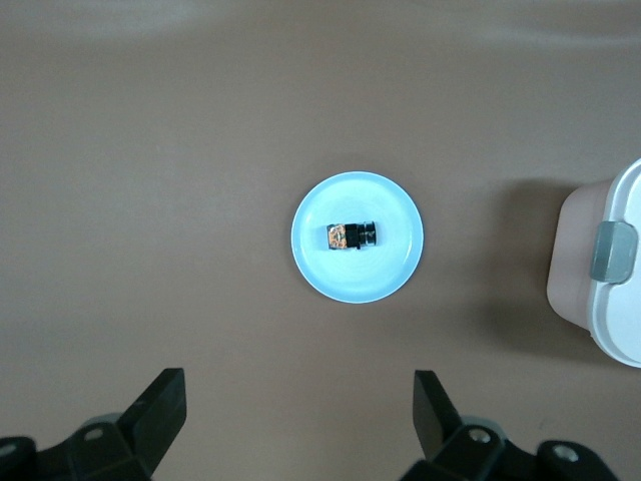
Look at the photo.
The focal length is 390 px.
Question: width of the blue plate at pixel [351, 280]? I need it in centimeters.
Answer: 18.7 centimeters

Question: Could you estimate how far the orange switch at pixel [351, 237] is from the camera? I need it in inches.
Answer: 21.0 inches

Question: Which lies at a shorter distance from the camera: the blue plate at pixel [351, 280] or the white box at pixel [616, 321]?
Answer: the white box

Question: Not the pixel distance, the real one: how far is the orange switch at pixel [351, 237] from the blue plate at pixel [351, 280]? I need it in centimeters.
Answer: 7.0 centimeters

